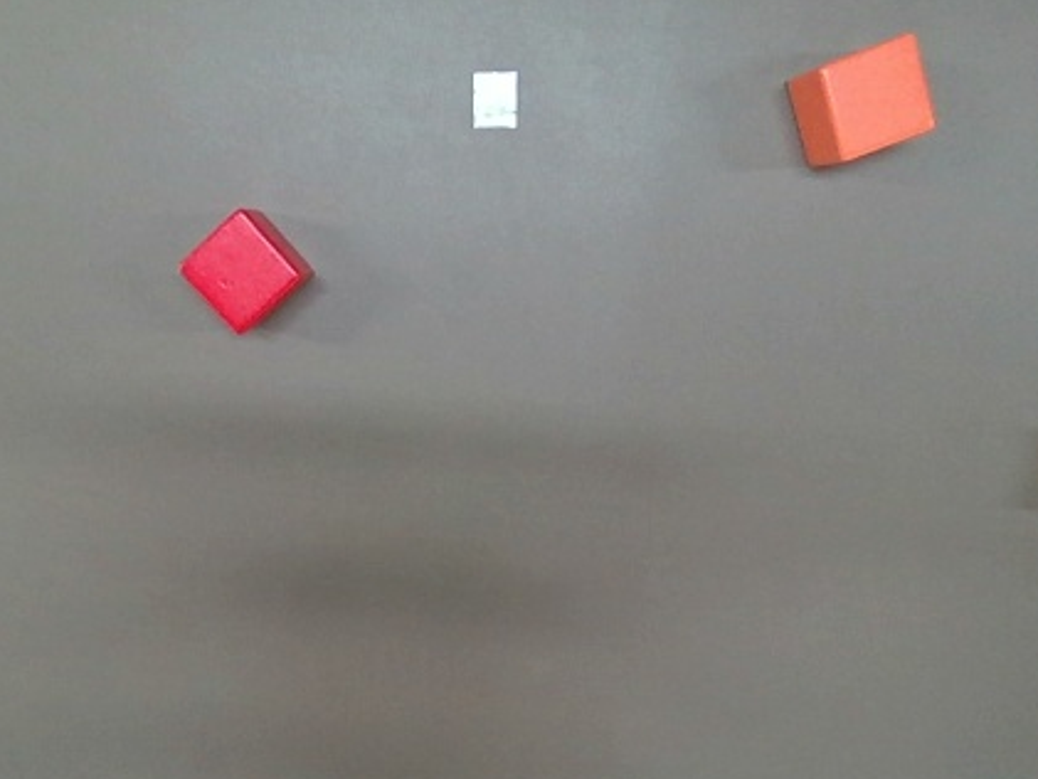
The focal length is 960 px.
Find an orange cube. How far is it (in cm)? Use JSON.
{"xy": [861, 102], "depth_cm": 48.5}
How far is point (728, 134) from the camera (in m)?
0.53
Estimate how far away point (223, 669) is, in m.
0.62
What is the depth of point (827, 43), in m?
0.51
